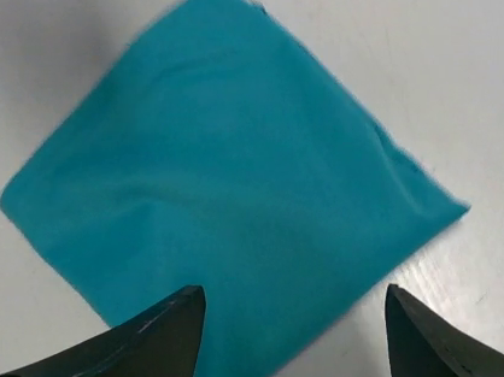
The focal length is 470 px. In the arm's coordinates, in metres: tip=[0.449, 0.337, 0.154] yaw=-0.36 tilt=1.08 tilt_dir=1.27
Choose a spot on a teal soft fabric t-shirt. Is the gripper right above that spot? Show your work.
Teal soft fabric t-shirt: at (218, 165)
Spot straight below the gripper: (323, 314)
Error right in the picture: about -0.059 m
Error up in the picture: about 0.083 m
Picture right, in the arm's axes = (cos(yaw), sin(yaw)) = (cos(-0.36), sin(-0.36)) = (0.936, -0.352)
Picture up, in the arm's axes = (-sin(yaw), cos(yaw)) = (0.352, 0.936)
Move = error right * picture right + error up * picture up = -0.059 * (0.936, -0.352) + 0.083 * (0.352, 0.936) = (-0.026, 0.098) m
New position = tip + move = (0.449, 0.337) + (-0.026, 0.098) = (0.423, 0.435) m
Length of the move = sqrt((-0.026)^2 + 0.098^2) = 0.101 m
Lined up (within 0.02 m)? 0.101 >= 0.02, so no
